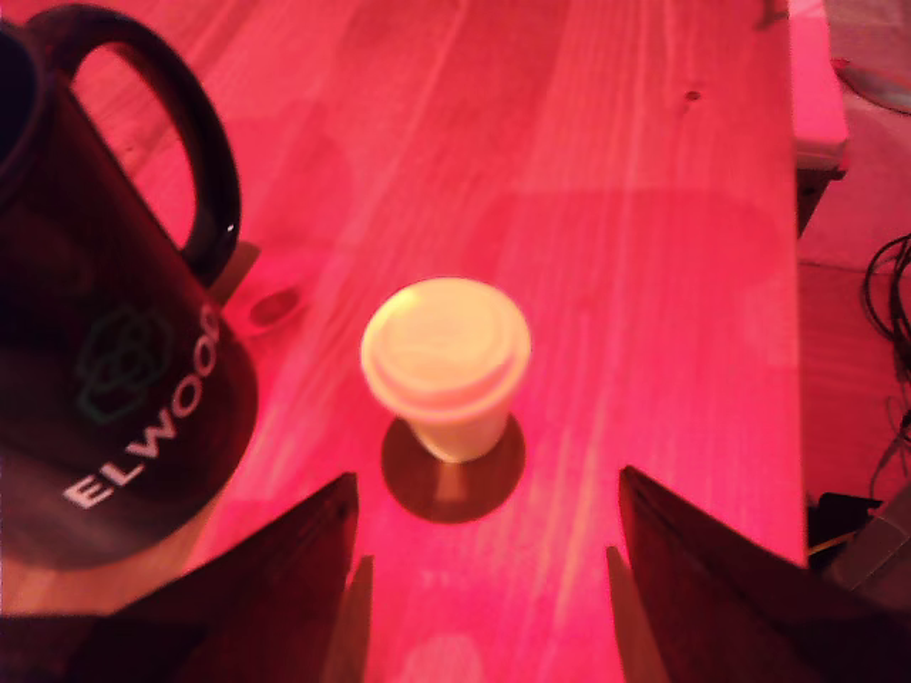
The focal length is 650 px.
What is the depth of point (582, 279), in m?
0.195
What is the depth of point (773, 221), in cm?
20.1
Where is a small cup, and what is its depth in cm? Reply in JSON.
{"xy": [447, 345], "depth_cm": 13.3}
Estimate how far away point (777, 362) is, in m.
0.175
